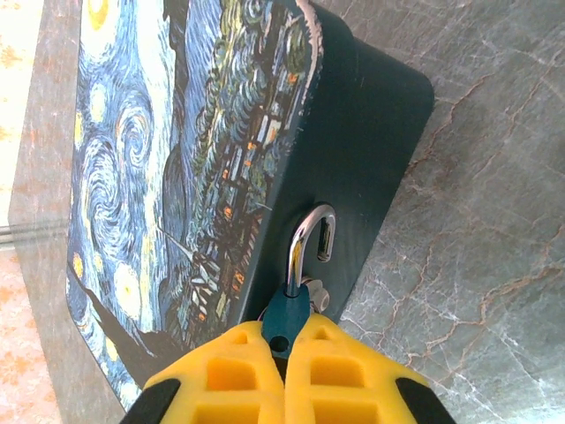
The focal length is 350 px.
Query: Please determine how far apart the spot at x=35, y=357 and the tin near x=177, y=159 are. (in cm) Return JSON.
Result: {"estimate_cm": 74.3}
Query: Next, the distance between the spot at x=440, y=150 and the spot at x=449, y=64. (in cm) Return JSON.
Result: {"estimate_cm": 3.0}
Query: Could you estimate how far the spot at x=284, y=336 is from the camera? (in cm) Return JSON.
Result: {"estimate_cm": 8.3}
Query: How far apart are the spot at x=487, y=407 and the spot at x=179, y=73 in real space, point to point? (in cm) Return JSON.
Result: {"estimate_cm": 15.3}
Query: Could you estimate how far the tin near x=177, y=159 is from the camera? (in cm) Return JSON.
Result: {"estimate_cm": 10.5}
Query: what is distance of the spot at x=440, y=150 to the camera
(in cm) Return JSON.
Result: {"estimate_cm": 12.5}
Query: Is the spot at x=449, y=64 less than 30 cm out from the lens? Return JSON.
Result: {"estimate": true}
